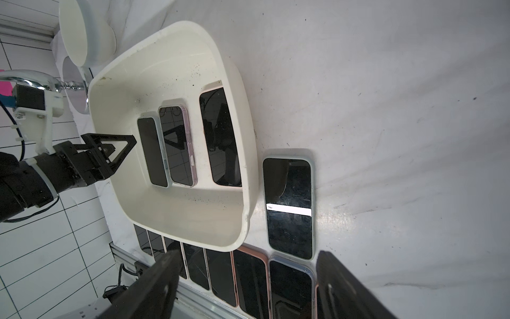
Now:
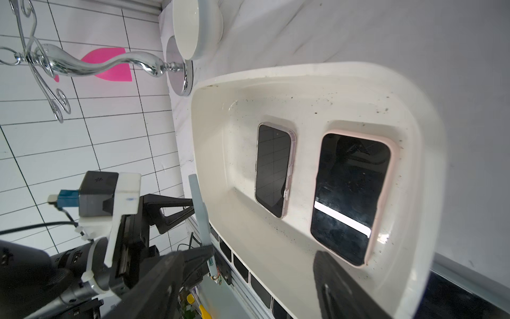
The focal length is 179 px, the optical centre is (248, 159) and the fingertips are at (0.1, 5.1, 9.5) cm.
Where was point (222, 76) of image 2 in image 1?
[108, 65]
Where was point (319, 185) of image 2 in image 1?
[207, 137]
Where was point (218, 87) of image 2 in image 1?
[112, 79]
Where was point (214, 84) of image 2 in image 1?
[105, 75]
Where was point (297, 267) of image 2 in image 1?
[217, 217]
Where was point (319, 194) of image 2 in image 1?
[208, 144]
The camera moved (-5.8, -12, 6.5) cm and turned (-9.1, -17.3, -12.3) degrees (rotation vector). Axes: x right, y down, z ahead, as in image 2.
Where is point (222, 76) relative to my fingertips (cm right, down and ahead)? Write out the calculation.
Match in image 1: (108, 65)
Lens distortion: small
With the camera's turn undone = (108, 65) rotated by (9.1, 17.3, 12.3) degrees = (194, 22)
Disparity in y = 22 - 76 = -54 px
Pixels from centre = 22 - 159 = -137 px
Depth = (focal length * move down - pixels from centre * move ahead) / disparity = (179 * (-12) - (-137) * 6.5) / (-54) = (-2148 - (-890.5)) / (-54) = -1257.5 / (-54) = 23.3 cm
Right of the camera ≈ -3.5 cm
Down from the camera ≈ -10.1 cm
From the fingertips = (right, down, depth) - fingertips = (-3.5, -10.1, 23.3) - (0.1, 5.1, 9.5) = (-3.6, -15.2, 13.8) cm
Between the fingers? no
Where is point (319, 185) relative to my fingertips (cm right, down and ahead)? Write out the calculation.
Match in image 1: (207, 137)
Lens distortion: small
With the camera's turn undone = (207, 137) rotated by (9.1, 17.3, 12.3) degrees = (270, 105)
Disparity in y = 105 - 185 = -80 px
Pixels from centre = 105 - 159 = -54 px
Depth = (focal length * move down - pixels from centre * move ahead) / disparity = (179 * (-12) - (-54) * 6.5) / (-80) = (-2148 - (-351)) / (-80) = -1797 / (-80) = 22.5 cm
Right of the camera ≈ 9.0 cm
Down from the camera ≈ 3.1 cm
From the fingertips = (right, down, depth) - fingertips = (9.0, 3.1, 22.5) - (0.1, 5.1, 9.5) = (8.9, -2.0, 13.0) cm
Between the fingers? no
